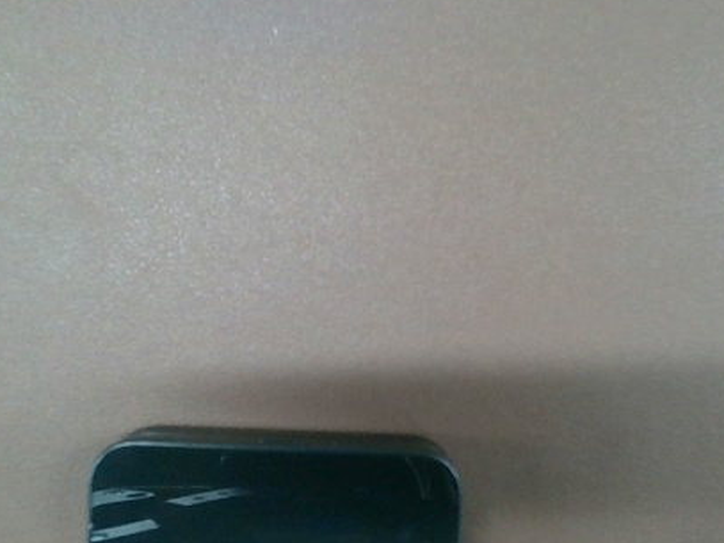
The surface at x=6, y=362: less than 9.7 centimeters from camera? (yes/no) No.
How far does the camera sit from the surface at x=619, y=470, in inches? Roughly 5.6 inches.
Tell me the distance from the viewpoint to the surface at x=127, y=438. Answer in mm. Roughly 130 millimeters.
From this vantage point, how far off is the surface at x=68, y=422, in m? Roughly 0.140 meters.
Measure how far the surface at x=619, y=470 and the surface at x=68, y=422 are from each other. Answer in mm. Roughly 116 millimeters.
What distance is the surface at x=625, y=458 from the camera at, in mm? Roughly 142 millimeters.
